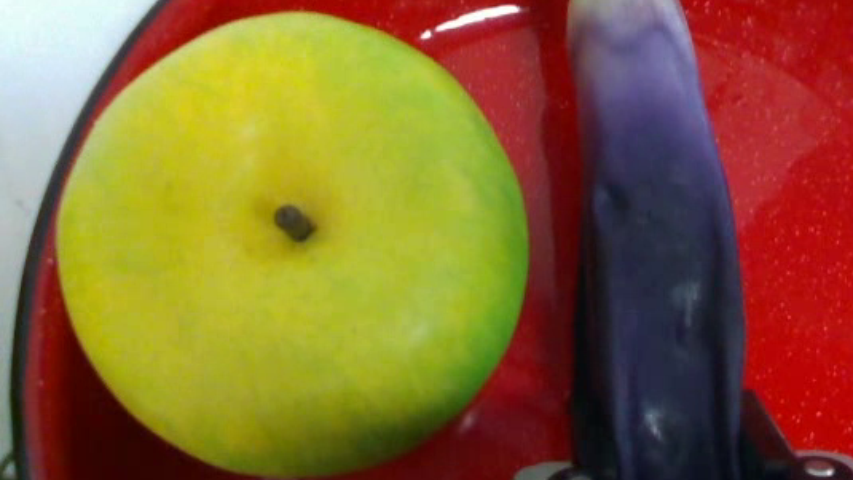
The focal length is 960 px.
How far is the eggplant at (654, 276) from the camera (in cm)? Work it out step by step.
Physical span ≈ 2.8 cm
Opposite edges: (581, 283), (738, 269)
Apparent span = √((738 - 581)² + (283 - 269)²) = 158 px
Depth = focal length · physical span / apparent span = 960 · 2.8 / 158 = 17.0 cm
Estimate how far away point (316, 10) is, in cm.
21.1
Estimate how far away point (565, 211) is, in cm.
22.3
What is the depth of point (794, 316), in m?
0.226
